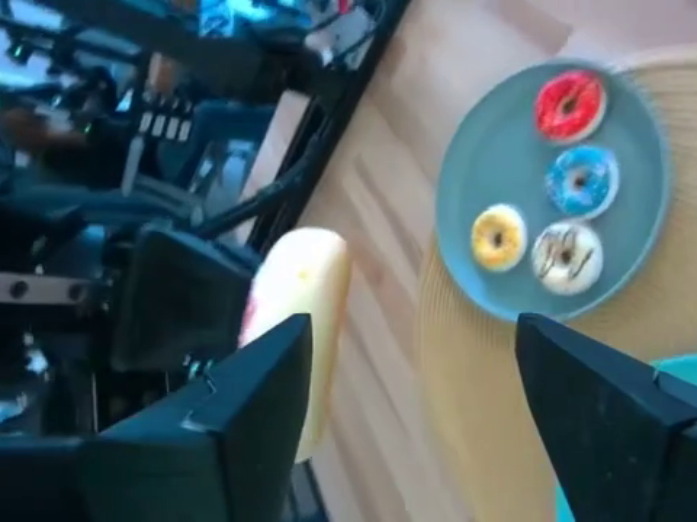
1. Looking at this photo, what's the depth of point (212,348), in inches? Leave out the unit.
7.9
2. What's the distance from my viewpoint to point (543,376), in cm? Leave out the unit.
9.1
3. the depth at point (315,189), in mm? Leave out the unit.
627
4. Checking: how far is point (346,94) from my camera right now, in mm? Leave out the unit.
547
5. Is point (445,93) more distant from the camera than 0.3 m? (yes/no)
Yes.
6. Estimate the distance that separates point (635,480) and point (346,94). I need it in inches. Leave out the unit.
21.0
